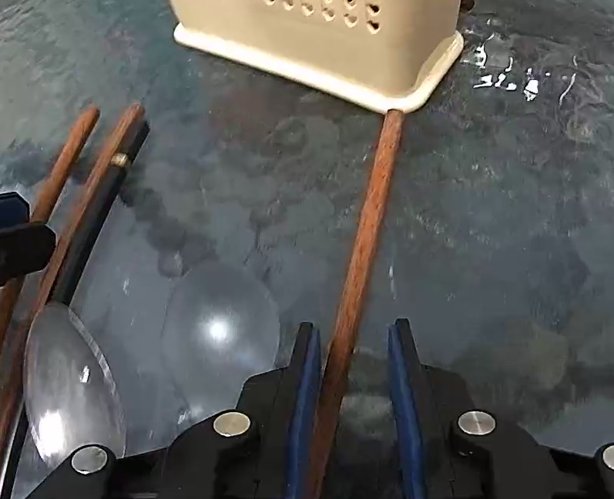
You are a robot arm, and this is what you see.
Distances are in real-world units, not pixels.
Euclidean the spot at (516, 155)–the spot at (545, 282) = 2.0 inches
Euclidean the spot at (465, 348)–the spot at (185, 80) = 6.4 inches
Euclidean the spot at (50, 497)–the spot at (313, 182) = 5.1 inches
